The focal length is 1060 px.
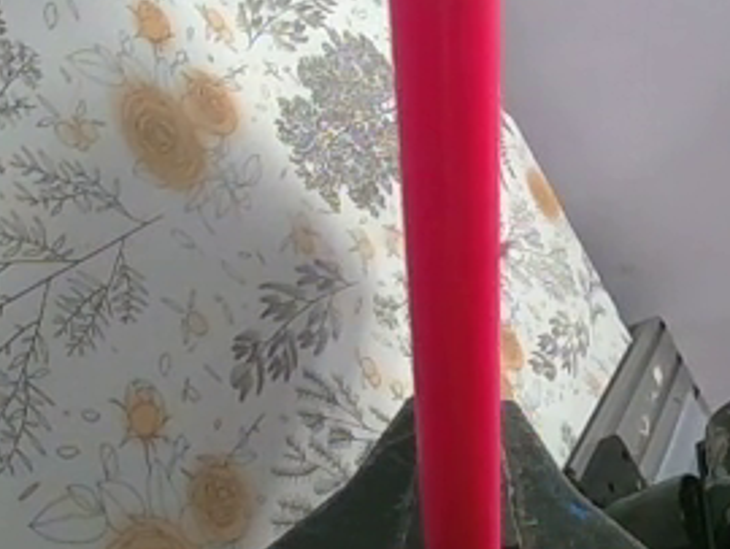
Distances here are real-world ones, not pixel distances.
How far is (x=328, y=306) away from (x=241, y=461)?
0.101 m

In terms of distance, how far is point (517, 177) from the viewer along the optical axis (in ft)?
2.283

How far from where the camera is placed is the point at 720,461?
48.8 cm

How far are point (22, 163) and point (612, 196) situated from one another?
1.714 feet

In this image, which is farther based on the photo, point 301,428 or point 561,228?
point 561,228

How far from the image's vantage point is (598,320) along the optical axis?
70.6cm

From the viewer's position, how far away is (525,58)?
768 mm

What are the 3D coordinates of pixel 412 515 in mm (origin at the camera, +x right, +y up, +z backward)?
(5, -23, -100)

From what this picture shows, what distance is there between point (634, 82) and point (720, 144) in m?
0.076

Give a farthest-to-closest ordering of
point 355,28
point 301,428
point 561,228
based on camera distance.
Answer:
point 561,228 > point 355,28 > point 301,428

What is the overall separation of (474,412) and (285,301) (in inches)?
13.92

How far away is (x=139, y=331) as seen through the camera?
0.356 meters

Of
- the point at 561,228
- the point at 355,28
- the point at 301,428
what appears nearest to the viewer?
the point at 301,428

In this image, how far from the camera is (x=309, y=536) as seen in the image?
9.5 centimetres

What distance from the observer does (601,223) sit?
2.594ft

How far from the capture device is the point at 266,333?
40.9 centimetres

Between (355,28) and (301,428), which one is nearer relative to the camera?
(301,428)

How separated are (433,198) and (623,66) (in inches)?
28.14

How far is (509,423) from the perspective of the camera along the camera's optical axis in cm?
13.2

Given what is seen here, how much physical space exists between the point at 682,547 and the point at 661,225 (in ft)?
1.105

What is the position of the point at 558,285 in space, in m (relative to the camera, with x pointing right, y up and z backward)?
(0.124, -0.007, -0.671)

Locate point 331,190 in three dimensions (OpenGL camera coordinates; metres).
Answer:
(-0.014, 0.038, -0.493)
